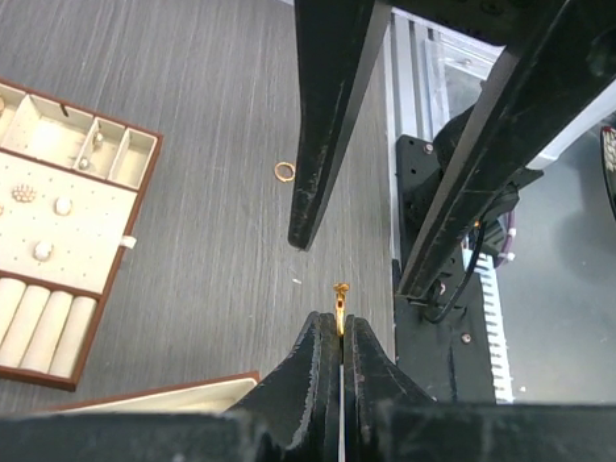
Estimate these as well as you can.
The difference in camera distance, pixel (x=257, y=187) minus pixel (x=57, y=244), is 0.113 m.
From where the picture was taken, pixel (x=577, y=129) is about 0.380 m away.
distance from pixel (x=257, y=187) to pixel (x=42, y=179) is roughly 0.174 m
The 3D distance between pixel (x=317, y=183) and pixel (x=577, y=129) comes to 0.325 m.
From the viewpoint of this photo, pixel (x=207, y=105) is 0.510 m away.
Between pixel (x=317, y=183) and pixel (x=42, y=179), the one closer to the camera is pixel (x=317, y=183).
